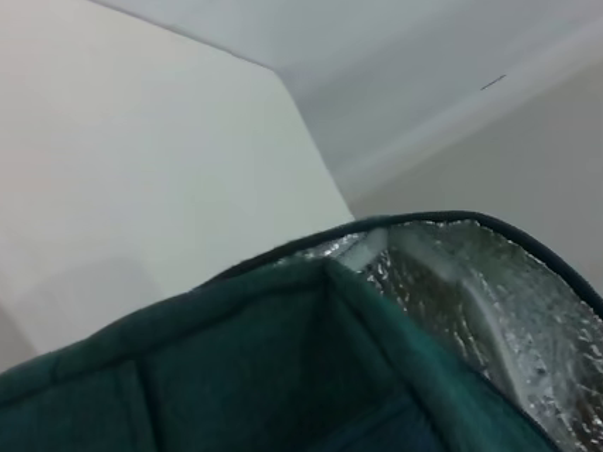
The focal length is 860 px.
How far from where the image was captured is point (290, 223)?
2.271 feet

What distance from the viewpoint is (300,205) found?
2.400ft

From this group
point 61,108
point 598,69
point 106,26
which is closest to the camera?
point 61,108

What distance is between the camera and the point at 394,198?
1.482 m

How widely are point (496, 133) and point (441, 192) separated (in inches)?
5.21

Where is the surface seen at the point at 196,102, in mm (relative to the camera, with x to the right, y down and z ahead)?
(-77, -91, 641)

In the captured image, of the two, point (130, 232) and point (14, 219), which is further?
point (130, 232)

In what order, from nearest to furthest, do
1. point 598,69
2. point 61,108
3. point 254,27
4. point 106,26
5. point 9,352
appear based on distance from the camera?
point 9,352, point 61,108, point 106,26, point 254,27, point 598,69

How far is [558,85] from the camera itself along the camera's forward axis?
4.543 feet

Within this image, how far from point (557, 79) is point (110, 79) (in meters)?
0.979

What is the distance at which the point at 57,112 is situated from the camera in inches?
18.59

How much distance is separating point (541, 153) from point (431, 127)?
222mm

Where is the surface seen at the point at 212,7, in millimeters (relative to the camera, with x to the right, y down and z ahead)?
(-65, -161, 645)

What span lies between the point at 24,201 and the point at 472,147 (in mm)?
1110

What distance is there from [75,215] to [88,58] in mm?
131

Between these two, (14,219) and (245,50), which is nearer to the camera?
(14,219)

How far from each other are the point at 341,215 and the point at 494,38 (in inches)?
13.99

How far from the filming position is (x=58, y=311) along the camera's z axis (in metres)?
0.394

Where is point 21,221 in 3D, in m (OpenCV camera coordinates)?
(-0.129, -0.002, 0.403)

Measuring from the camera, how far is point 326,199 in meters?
0.795

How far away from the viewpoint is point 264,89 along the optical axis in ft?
2.581

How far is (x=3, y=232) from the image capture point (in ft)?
1.273

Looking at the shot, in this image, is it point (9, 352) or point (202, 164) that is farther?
point (202, 164)
